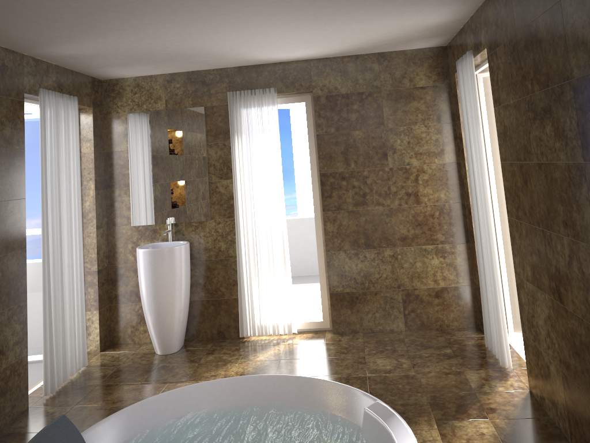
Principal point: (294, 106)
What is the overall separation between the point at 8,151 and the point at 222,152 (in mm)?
1809

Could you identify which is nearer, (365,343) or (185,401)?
(185,401)

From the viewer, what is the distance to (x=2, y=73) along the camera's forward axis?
11.4 feet

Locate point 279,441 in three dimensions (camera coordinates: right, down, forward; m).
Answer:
(-0.08, 1.76, 2.62)

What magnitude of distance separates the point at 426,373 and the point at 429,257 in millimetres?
1105

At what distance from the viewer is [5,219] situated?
338 cm

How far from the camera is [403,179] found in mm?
4511

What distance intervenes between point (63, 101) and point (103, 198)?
1100 millimetres

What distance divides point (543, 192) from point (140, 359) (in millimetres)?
3467

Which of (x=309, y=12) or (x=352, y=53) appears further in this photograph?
(x=352, y=53)

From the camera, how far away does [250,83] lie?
187 inches

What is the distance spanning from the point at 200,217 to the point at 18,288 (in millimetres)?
1603

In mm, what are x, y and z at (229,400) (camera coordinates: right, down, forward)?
(-404, 1813, 3077)

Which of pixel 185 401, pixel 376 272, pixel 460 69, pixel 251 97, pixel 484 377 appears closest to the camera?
pixel 185 401

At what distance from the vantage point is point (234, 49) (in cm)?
411

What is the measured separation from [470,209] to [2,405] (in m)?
3.69

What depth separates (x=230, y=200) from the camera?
466cm

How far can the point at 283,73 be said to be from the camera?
15.5 ft

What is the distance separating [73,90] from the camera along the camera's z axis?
4381 mm

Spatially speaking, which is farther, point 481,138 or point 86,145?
point 86,145

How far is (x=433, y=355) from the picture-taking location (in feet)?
12.4

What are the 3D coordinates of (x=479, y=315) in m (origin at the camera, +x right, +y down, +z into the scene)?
(1.58, 1.78, 4.26)

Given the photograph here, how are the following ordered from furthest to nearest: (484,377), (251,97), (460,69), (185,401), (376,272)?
(251,97), (376,272), (460,69), (484,377), (185,401)
